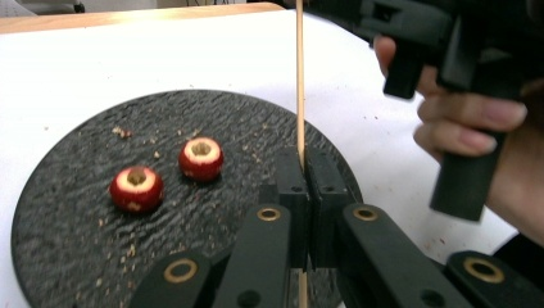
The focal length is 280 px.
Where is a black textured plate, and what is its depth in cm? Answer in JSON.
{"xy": [87, 248], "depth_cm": 14.5}
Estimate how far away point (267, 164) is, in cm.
22.2
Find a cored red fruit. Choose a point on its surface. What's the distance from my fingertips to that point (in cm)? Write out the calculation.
Where the fingertips would meet: pixel (296, 172), depth ~ 11.4 cm
Cored red fruit: pixel (200, 153), depth ~ 19.8 cm
Ahead = object depth - fingertip depth = 19.8 - 11.4 = 8.4 cm
Right of the fingertips ~ -6.0 cm
Down from the fingertips ~ -0.8 cm
Distance = sqrt(ahead**2 + right**2 + down**2) = sqrt(8.4**2 + (-6.0)**2 + (-0.8)**2) = 10.4 cm
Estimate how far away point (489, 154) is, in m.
0.132
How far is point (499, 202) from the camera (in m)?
0.139
